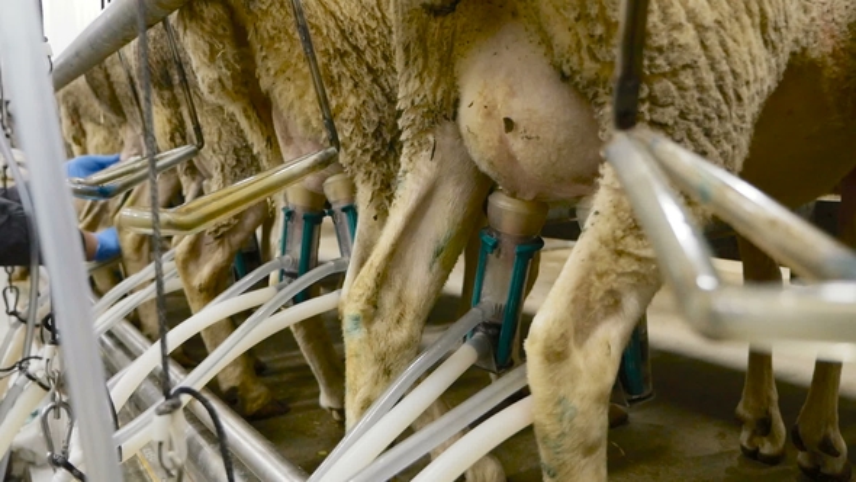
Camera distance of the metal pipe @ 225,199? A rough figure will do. 1.2 m.
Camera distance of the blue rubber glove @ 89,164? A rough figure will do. 2.1 m.
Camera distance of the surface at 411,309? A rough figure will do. 1.3 m.
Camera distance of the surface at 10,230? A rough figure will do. 1.4 m.
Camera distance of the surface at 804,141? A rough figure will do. 1.2 m.
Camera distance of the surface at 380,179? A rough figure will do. 1.4 m.
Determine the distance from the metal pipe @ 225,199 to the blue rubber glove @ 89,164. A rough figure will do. 1.0 m.
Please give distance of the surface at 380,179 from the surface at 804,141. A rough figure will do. 0.6 m.
